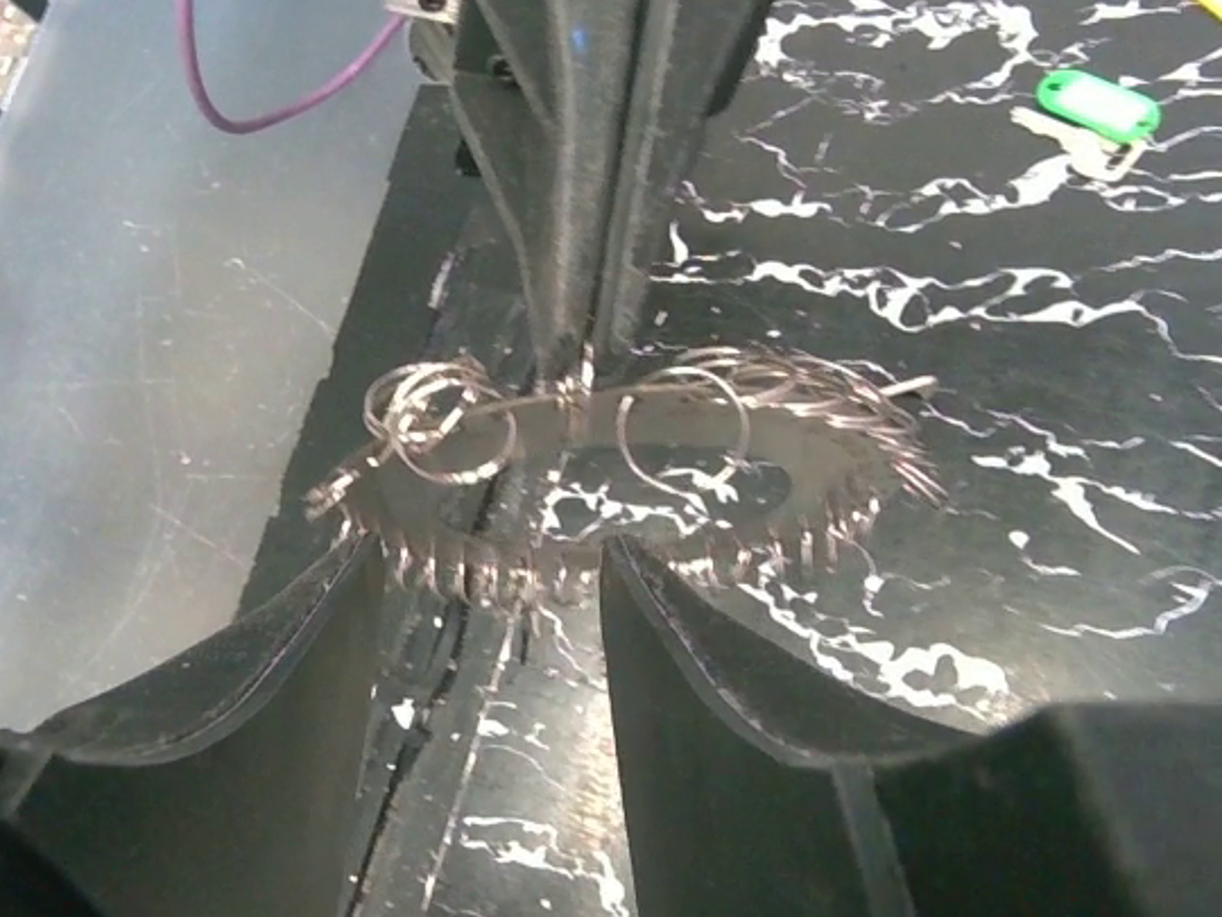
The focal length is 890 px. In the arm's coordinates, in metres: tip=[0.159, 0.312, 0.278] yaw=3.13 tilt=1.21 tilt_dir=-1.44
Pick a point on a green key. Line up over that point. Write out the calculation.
Green key: at (1082, 100)
Spot straight below the gripper: (710, 663)
Gap right in the picture ≈ 0.179 m
Gap up in the picture ≈ 0.232 m
Picture right, in the arm's axes = (cos(yaw), sin(yaw)) = (cos(3.13), sin(3.13)) = (-1.000, 0.012)
Picture up, in the arm's axes = (-sin(yaw), cos(yaw)) = (-0.012, -1.000)
Move = gap right × picture right + gap up × picture up = 0.179 × (-1.000, 0.012) + 0.232 × (-0.012, -1.000) = (-0.182, -0.230) m
Target = tip + move = (0.159, 0.312) + (-0.182, -0.230) = (-0.023, 0.082) m
Length of the move = √((-0.182)² + (-0.230)²) = 0.293 m
Lined up before moving (within 0.02 m)? 0.293 ≥ 0.02, so no
